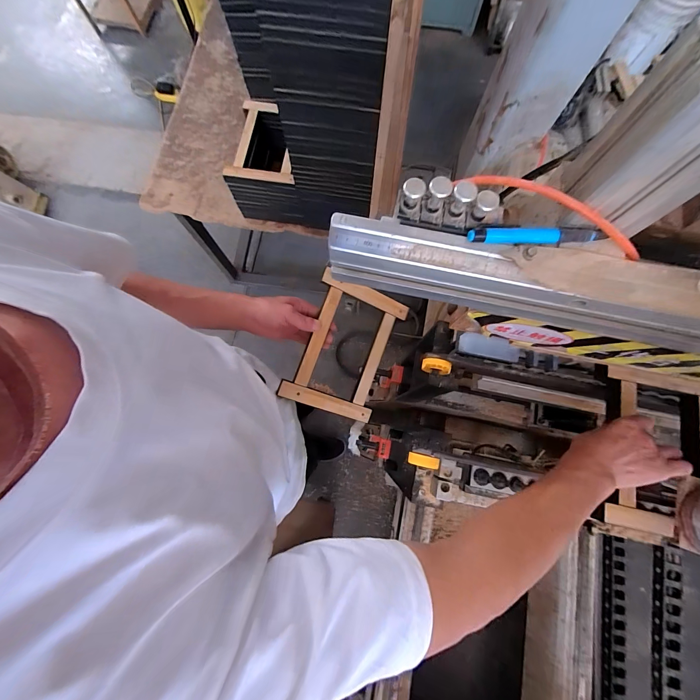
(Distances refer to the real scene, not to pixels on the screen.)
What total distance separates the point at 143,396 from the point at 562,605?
1.578 metres

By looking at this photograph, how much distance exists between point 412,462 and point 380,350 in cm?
21.5

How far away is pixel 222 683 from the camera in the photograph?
150 mm

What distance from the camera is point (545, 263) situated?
282 mm

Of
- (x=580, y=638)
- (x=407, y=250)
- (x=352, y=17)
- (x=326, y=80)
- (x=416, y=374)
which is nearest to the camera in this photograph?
(x=407, y=250)

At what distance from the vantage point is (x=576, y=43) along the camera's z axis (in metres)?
0.568

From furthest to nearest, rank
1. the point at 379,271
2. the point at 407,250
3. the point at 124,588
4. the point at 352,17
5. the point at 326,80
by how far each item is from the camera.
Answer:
the point at 326,80, the point at 352,17, the point at 379,271, the point at 407,250, the point at 124,588

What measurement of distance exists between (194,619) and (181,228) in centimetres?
212.2

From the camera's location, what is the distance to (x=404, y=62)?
47.4 cm

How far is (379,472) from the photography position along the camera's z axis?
4.820 ft

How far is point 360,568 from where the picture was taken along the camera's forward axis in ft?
0.757

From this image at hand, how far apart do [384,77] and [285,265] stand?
1.317m

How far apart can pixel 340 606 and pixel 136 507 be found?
0.142 m

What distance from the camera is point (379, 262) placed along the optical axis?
305 mm

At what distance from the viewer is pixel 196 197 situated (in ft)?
3.231

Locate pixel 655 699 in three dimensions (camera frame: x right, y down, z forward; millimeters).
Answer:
(990, 1130, 1013)

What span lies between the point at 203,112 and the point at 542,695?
239.8 cm

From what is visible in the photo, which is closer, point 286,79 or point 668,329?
point 668,329

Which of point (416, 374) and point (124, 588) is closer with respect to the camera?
point (124, 588)

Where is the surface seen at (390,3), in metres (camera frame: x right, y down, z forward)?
(0.053, -0.449, 0.406)

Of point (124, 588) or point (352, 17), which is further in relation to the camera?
point (352, 17)

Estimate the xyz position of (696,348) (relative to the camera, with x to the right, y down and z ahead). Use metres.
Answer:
(0.385, -0.002, 0.347)

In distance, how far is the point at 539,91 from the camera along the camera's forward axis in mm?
652
